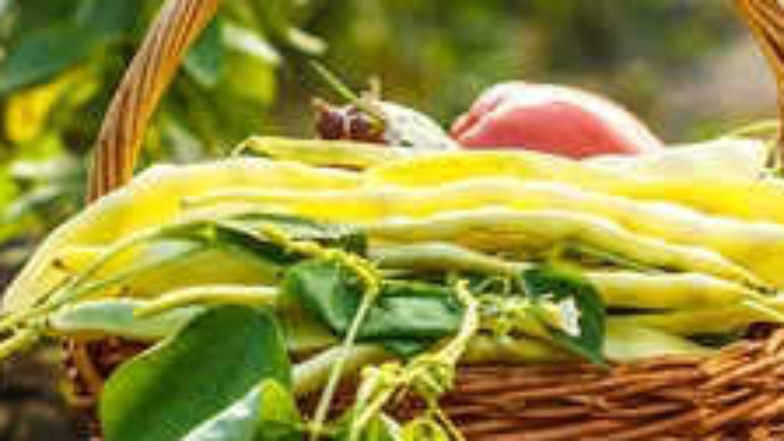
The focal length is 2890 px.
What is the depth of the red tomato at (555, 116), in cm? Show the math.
Opposite edges: (452, 125), (661, 145)
Actual span ≈ 17.8 cm
Span in the image = √((661 − 452)² + (145 − 125)²) = 210 px
Distance = focal length × actual span / span in the image = 2890 × 17.8 / 210 = 245.0 cm
